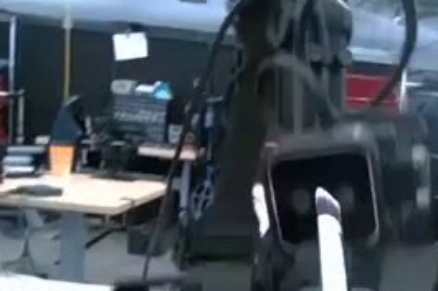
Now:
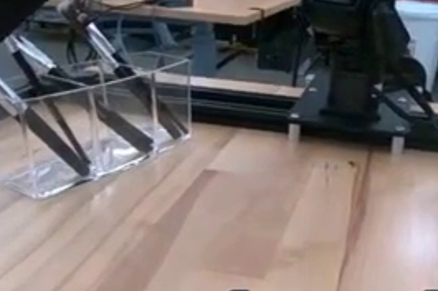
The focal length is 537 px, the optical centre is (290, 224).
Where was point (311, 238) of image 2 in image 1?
out of view
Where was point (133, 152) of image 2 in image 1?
out of view
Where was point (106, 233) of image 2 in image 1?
out of view
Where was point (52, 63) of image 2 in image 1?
out of view
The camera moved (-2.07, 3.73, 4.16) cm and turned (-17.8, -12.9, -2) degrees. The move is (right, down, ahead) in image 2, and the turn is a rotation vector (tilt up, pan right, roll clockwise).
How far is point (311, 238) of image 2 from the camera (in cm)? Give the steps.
In image 1: out of view, so can't triangulate
Estimated depth ≈ 38.7 cm
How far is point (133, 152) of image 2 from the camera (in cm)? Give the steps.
In image 1: out of view, so can't triangulate
Estimated depth ≈ 48.6 cm
